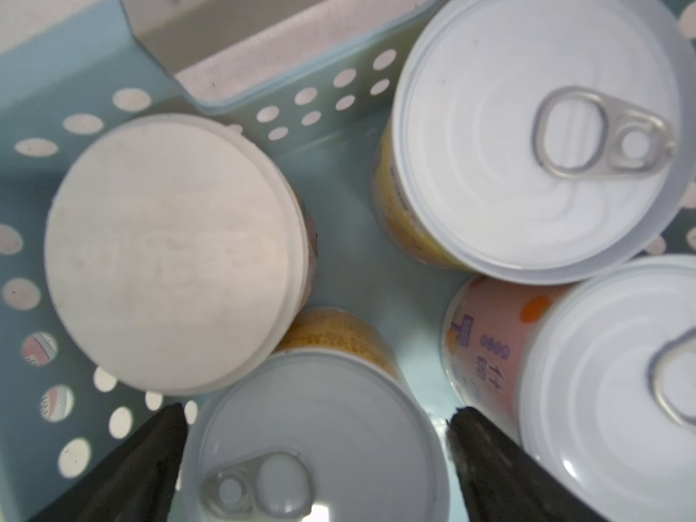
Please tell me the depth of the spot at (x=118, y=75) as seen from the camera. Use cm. About 6.3 cm
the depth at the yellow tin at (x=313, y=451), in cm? About 8.4 cm
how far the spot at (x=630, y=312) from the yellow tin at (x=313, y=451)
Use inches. About 3.6 in
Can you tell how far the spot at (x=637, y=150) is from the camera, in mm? About 81 mm
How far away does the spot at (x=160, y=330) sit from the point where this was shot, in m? About 0.068 m
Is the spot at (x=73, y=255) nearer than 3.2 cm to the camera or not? No
